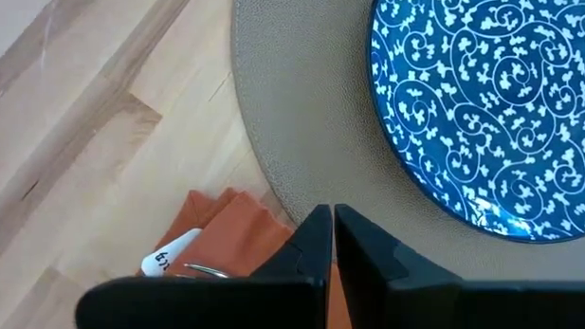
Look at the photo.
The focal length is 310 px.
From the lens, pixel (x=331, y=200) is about 18.6cm away.
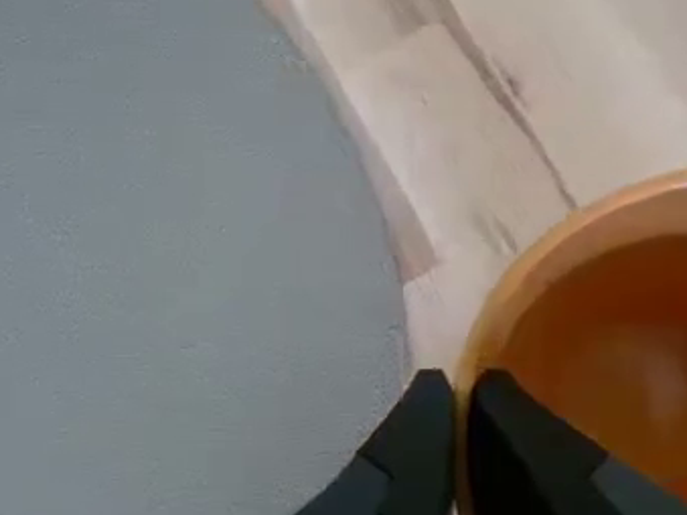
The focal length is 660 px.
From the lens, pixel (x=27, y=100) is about 21.8cm away.
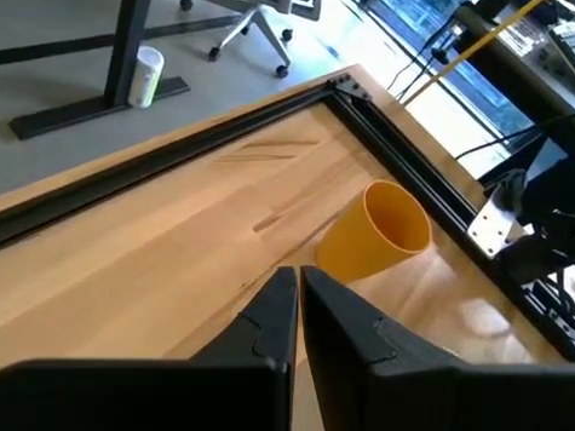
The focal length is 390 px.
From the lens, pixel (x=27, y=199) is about 29.3cm away.
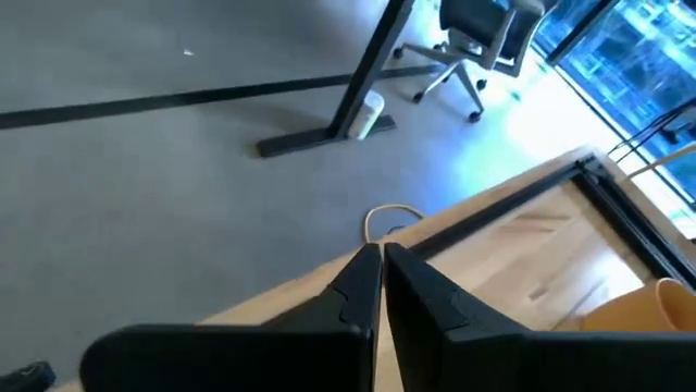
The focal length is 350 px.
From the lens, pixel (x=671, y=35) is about 254.9cm away.
